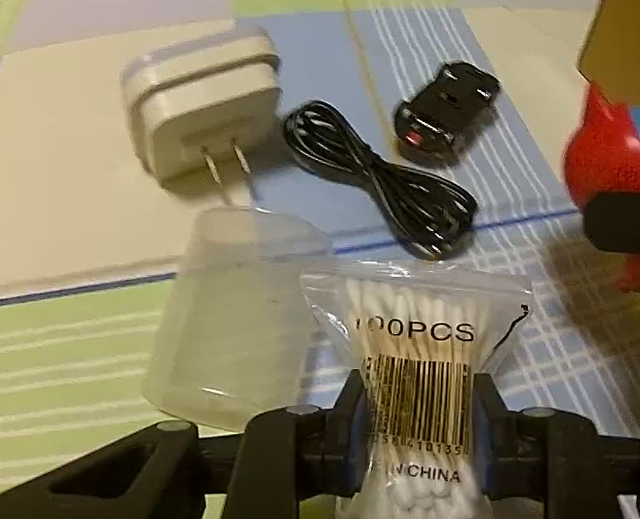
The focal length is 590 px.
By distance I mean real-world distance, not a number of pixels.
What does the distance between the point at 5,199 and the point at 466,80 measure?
0.225m

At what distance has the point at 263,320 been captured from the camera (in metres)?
0.208

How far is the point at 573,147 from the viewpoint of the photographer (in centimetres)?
17.9

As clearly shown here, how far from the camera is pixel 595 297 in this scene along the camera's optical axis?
0.748 ft

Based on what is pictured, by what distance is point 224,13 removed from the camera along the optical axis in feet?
1.084

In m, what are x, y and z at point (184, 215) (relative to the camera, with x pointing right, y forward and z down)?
(-0.057, 0.244, -0.018)

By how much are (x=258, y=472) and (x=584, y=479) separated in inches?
1.88

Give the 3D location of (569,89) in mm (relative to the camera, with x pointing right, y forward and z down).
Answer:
(141, 310, -99)

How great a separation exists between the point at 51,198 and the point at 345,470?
201 mm

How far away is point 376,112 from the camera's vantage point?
0.286m

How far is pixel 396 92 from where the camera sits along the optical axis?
295 millimetres

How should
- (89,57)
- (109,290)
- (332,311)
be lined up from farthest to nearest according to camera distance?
1. (89,57)
2. (109,290)
3. (332,311)

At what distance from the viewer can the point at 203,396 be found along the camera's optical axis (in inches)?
7.64

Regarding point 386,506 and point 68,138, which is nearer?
point 386,506

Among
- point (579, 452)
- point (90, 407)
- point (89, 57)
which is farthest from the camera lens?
point (89, 57)

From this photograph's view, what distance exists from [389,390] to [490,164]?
0.162m

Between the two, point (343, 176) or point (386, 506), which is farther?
point (343, 176)

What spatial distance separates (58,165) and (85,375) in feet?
0.350

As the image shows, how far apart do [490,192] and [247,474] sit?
0.677 ft

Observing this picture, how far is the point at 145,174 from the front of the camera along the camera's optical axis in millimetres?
255

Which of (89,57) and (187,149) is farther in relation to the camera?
(89,57)

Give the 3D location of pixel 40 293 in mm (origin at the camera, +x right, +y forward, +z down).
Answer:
(-113, 219, 14)

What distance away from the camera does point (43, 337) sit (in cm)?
20.8
